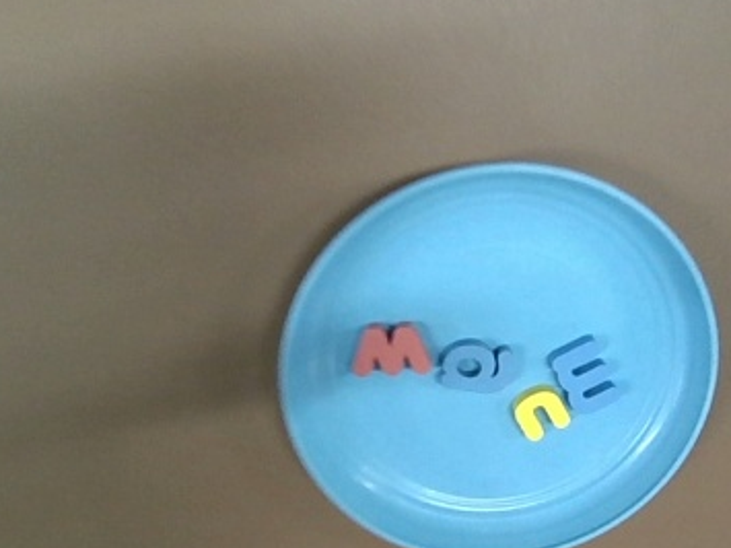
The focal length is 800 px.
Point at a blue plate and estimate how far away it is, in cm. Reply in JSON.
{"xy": [515, 264], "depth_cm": 35.3}
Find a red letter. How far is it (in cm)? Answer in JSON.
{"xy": [396, 347], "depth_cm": 35.6}
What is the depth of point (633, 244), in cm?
34.7
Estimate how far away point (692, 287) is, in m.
0.345
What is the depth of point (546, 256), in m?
0.352
